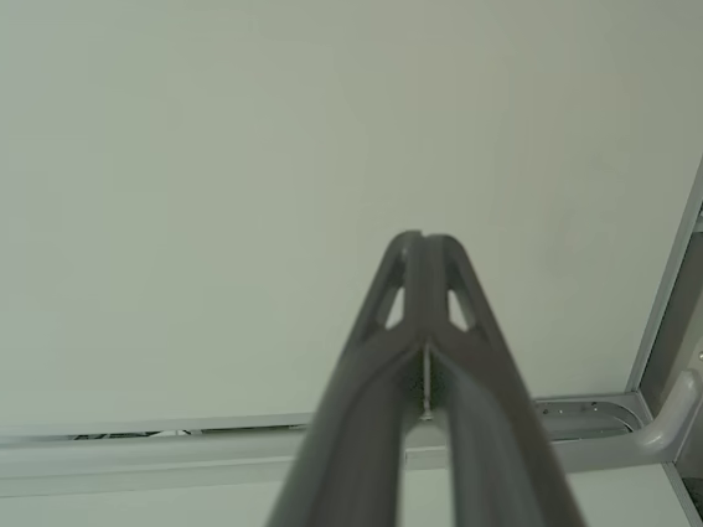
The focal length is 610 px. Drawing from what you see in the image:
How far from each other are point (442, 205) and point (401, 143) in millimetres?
98

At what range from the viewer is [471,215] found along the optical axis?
2.400 feet

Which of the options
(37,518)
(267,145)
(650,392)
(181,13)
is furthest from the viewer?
(650,392)

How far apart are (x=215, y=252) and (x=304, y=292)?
123 mm

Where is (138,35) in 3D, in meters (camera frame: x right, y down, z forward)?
(-0.207, -0.222, 0.589)

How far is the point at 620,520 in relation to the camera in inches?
29.95

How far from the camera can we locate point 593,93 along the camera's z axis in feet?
2.077

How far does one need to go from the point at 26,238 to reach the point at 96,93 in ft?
0.675

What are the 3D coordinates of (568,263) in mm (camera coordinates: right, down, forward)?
(285, 1, 780)

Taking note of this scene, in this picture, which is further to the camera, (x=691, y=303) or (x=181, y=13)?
(x=691, y=303)

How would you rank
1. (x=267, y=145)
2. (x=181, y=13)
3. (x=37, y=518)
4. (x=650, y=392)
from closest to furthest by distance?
(x=181, y=13) < (x=267, y=145) < (x=37, y=518) < (x=650, y=392)

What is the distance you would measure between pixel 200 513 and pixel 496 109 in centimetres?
59.6

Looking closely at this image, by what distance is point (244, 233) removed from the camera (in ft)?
2.411

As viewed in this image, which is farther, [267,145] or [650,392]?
[650,392]

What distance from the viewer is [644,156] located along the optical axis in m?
0.683

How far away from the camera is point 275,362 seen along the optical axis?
0.866m

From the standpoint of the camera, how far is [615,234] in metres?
0.753

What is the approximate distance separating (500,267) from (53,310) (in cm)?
56.1

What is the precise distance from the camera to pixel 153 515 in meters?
0.781

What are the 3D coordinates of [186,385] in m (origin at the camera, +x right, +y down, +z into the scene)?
(-0.224, 0.166, 0.879)

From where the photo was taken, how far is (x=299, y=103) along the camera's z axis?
0.640m

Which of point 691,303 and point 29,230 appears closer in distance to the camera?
point 29,230

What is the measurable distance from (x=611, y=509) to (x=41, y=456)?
2.415 feet
